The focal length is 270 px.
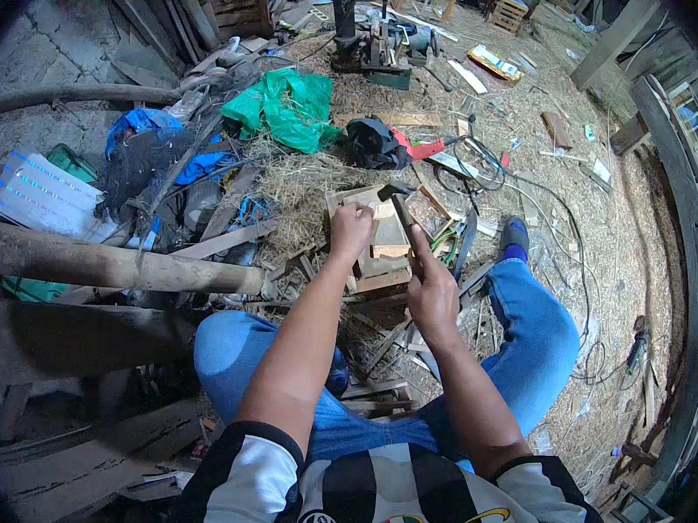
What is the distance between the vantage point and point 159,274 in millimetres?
458

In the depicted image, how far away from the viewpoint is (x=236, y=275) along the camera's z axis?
0.68 metres

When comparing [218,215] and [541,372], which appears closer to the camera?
[541,372]

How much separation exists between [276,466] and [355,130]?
0.73 metres

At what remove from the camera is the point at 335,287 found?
15.43 inches

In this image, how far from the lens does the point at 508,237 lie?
81.4cm

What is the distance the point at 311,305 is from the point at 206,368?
0.18m

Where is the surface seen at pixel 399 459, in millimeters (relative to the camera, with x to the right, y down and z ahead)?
(79, 299, 322)

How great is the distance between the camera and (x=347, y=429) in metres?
0.40

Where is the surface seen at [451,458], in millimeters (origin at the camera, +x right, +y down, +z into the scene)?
(173, 327, 337)

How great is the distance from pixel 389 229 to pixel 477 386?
0.40 m

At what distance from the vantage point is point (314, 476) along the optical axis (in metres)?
0.26

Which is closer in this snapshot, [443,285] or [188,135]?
[443,285]

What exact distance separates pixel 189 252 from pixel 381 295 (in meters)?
0.57

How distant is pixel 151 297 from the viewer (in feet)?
2.29

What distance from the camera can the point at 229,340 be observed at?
13.24 inches

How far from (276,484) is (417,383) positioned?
0.71m

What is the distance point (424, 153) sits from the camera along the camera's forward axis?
0.80 meters

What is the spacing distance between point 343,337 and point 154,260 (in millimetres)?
543

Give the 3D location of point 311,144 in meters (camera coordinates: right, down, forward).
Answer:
(-0.114, -0.364, 0.777)
